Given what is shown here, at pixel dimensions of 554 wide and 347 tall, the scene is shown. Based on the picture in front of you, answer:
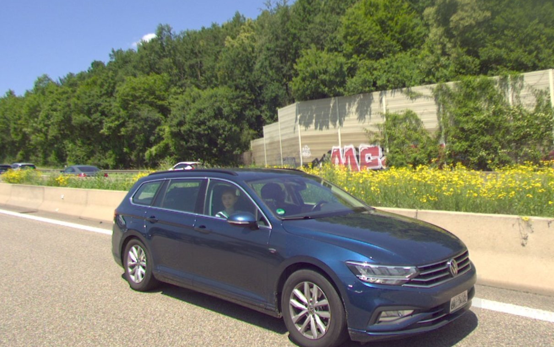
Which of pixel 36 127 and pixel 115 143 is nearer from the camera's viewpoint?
pixel 115 143

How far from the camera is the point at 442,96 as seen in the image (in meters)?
26.2

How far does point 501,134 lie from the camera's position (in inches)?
937

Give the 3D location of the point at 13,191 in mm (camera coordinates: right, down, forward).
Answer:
(-10039, 649, 18334)

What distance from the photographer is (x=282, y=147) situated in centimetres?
3877

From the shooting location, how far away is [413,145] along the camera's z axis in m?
27.8

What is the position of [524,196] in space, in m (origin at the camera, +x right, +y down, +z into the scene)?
(3.31, 0.29, 5.92)

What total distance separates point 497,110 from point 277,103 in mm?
43633

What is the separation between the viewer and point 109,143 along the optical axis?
67.0 metres

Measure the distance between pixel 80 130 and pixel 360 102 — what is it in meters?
51.7

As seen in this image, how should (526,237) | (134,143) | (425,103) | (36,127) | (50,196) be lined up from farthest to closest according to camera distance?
(36,127), (134,143), (425,103), (50,196), (526,237)

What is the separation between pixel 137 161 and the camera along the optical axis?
60416 mm

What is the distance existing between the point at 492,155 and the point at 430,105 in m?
4.69

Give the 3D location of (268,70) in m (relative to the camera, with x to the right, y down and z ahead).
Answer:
(-1.06, -14.16, 64.54)

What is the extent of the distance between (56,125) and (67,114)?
3.37 metres

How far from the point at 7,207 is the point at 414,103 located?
2163 cm

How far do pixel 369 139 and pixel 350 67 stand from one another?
17.8 ft

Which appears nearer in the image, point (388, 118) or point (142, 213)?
point (142, 213)

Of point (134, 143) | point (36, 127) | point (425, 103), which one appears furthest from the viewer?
point (36, 127)

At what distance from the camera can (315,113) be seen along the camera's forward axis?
33903mm

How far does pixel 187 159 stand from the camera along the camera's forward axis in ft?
183

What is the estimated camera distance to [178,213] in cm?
577

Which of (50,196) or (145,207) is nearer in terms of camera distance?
(145,207)
